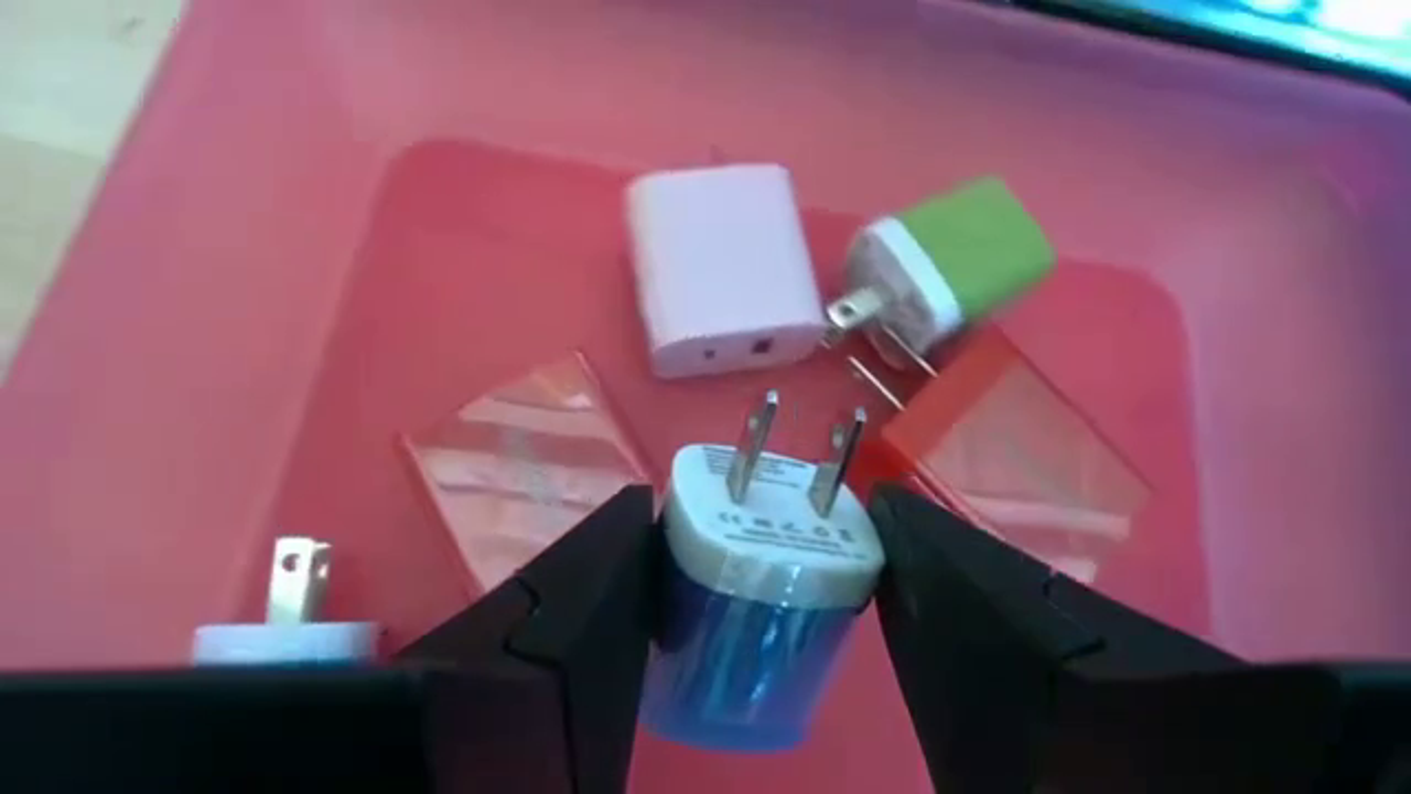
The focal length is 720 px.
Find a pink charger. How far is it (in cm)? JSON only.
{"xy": [728, 287], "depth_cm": 16.5}
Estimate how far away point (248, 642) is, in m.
0.126
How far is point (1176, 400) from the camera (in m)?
0.202
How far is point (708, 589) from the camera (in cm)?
8.8
